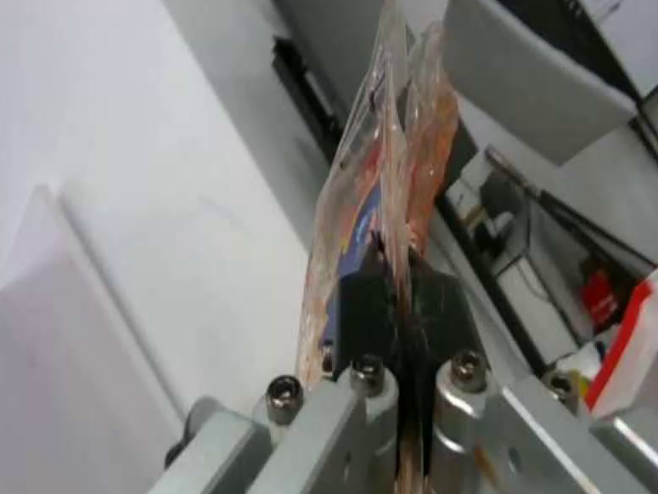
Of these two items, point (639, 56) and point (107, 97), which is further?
point (639, 56)

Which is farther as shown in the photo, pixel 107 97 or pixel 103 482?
pixel 103 482

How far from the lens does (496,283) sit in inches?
52.51

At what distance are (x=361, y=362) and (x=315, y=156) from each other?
96.0cm

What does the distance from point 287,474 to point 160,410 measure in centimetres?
113.5

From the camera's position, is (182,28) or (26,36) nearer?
(182,28)

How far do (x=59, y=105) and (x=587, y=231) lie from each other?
264.7 cm

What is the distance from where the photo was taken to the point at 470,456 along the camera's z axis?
0.287 feet

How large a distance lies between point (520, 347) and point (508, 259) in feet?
1.758

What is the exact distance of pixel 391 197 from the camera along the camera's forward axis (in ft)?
0.457

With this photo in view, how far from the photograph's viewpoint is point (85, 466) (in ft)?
3.739

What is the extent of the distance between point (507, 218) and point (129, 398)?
5.972ft

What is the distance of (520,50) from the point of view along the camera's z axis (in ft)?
4.611

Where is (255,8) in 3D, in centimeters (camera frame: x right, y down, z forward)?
(-19.7, -49.1, 116.6)

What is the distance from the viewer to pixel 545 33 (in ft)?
4.593

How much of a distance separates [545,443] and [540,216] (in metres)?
2.912

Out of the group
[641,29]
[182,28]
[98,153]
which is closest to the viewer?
[182,28]

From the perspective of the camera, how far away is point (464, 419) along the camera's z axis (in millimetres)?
86

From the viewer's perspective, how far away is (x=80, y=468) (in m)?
1.131

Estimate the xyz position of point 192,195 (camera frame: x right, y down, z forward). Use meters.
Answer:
(-0.300, -0.084, 0.939)

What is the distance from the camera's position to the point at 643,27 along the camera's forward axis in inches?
82.86

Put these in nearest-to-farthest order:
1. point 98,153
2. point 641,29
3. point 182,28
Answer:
point 182,28
point 98,153
point 641,29

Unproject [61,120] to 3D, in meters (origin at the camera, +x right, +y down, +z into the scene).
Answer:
(-0.664, -0.236, 1.077)
